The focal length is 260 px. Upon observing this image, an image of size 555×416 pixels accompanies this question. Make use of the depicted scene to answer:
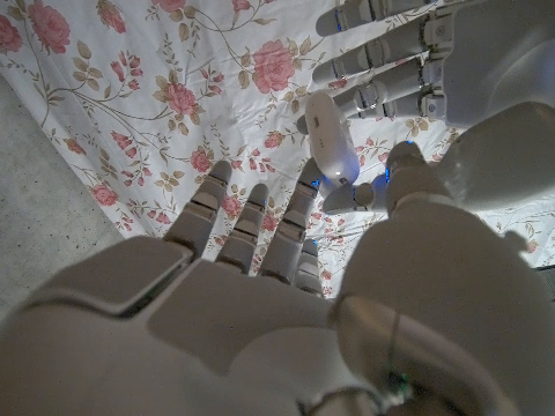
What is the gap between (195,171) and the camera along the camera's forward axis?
0.632 m

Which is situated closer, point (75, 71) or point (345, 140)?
point (345, 140)

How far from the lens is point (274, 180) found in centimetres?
61.8

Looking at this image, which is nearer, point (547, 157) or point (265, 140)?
point (547, 157)

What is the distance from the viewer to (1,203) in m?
0.568

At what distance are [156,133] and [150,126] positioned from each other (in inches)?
0.64

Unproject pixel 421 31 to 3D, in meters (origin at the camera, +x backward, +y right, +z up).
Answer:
(-0.151, 0.086, 0.097)

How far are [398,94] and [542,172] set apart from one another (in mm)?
101

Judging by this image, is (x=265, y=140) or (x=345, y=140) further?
(x=265, y=140)

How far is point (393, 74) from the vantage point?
0.172 meters

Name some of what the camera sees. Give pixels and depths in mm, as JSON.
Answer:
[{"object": "case", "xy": [326, 136], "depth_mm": 154}]

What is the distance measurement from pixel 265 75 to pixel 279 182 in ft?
0.694

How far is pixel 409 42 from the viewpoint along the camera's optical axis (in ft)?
0.516

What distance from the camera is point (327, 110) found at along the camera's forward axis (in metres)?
0.161

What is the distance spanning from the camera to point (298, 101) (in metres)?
0.531

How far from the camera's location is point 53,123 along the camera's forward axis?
575mm

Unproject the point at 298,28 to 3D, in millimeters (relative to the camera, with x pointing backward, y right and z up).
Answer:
(-464, 40, 294)
